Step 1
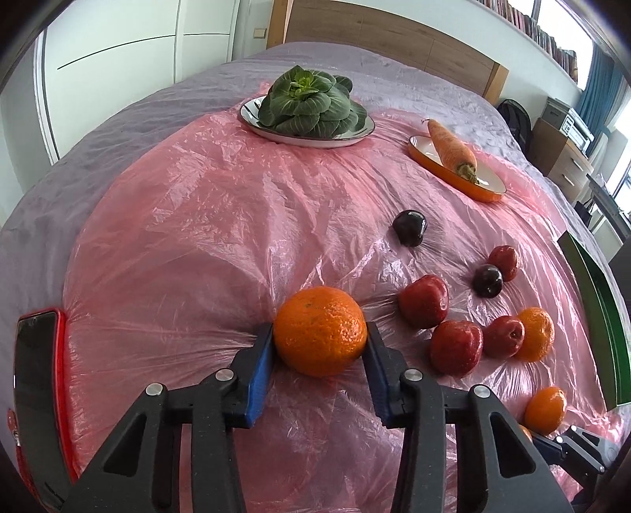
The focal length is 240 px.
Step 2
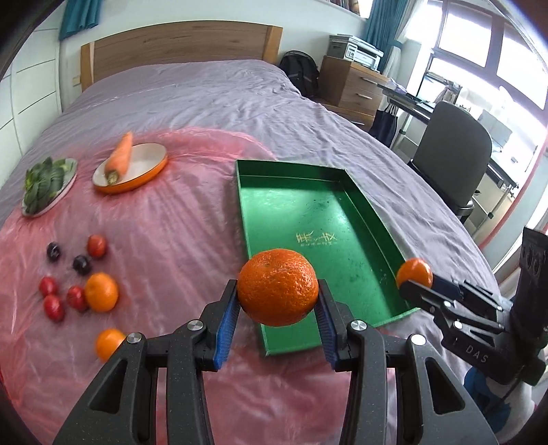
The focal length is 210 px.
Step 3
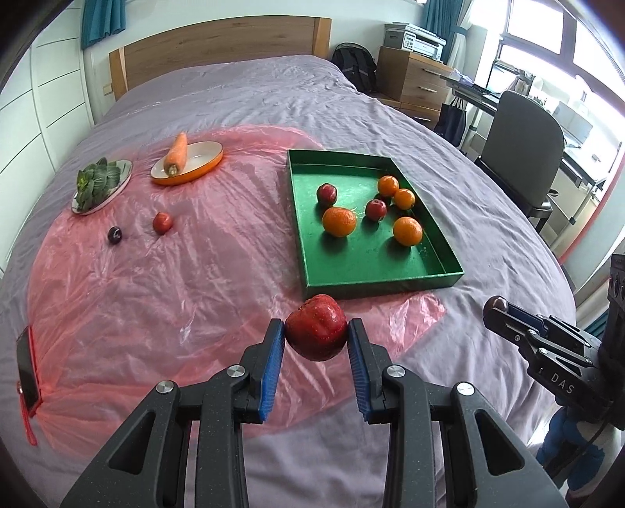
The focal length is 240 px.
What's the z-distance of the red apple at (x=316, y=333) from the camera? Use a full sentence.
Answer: In camera coordinates, the red apple at (x=316, y=333) has a depth of 4.3 inches.
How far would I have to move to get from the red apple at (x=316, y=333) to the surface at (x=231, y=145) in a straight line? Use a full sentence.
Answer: The distance from the red apple at (x=316, y=333) to the surface at (x=231, y=145) is 20.2 inches.
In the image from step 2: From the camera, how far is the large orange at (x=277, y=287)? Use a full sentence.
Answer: The large orange at (x=277, y=287) is at a depth of 3.7 inches.
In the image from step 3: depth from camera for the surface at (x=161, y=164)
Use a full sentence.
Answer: The surface at (x=161, y=164) has a depth from the camera of 16.8 inches.
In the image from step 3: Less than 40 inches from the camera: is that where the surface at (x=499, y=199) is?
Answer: Yes
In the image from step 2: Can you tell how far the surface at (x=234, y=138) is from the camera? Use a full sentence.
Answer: The range from the camera to the surface at (x=234, y=138) is 15.5 inches.
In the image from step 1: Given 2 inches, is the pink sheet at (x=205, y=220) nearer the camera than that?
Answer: No
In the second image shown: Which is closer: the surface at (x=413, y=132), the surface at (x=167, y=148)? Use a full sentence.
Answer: Checking the surface at (x=413, y=132) against the surface at (x=167, y=148), the one with less depth is the surface at (x=167, y=148).
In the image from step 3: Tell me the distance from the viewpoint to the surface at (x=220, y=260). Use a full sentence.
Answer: From where the picture was taken, the surface at (x=220, y=260) is about 11.1 inches away.
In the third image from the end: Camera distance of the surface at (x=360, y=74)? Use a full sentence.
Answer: The image puts the surface at (x=360, y=74) at a depth of 29.3 inches.
